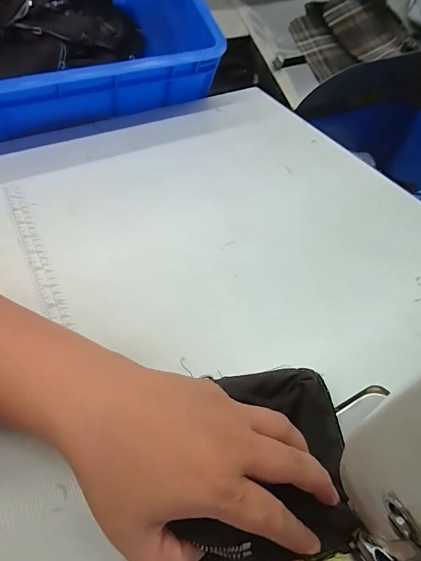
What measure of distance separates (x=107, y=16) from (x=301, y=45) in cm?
46.3

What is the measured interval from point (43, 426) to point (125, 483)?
0.052 meters

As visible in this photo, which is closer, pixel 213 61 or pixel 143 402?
pixel 143 402

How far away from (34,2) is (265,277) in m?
0.502

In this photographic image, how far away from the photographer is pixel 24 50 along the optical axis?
1.699 feet

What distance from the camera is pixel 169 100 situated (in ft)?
1.909

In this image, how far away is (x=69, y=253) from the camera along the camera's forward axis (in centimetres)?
49.1

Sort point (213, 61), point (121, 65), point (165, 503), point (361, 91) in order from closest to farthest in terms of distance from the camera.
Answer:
point (165, 503) → point (121, 65) → point (213, 61) → point (361, 91)

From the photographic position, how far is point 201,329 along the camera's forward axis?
54.3 cm

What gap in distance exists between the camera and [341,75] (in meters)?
0.727

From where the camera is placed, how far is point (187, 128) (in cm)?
53.4

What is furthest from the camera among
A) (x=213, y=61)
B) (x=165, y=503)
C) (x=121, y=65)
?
(x=213, y=61)

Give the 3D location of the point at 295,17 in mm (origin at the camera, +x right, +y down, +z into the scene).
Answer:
(207, -639, 866)

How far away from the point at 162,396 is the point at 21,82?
438 mm

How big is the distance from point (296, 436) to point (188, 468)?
7.6 centimetres

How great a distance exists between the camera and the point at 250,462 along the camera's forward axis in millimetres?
196

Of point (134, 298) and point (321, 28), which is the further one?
point (321, 28)

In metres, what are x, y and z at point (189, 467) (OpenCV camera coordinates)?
(-0.011, 0.094, 0.184)

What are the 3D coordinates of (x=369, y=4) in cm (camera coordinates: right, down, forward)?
(39.4, -68.7, 89.0)

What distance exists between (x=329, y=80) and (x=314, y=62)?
0.163 metres

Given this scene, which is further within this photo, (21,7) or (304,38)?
(304,38)

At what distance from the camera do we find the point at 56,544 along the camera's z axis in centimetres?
22.3

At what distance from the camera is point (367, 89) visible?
828mm
